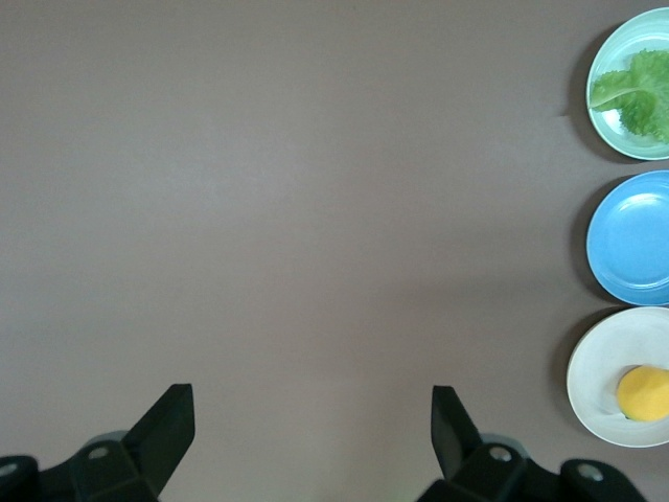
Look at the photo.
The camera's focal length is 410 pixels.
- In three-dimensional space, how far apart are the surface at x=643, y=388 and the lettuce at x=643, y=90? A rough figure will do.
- I'd say 42 cm.
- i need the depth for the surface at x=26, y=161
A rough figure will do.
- The camera is 62 cm from the surface at x=26, y=161.
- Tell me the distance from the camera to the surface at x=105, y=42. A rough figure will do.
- 59 cm from the camera.
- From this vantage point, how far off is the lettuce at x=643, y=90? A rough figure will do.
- Depth: 56 cm.
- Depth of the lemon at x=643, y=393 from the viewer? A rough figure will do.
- The depth is 58 cm.
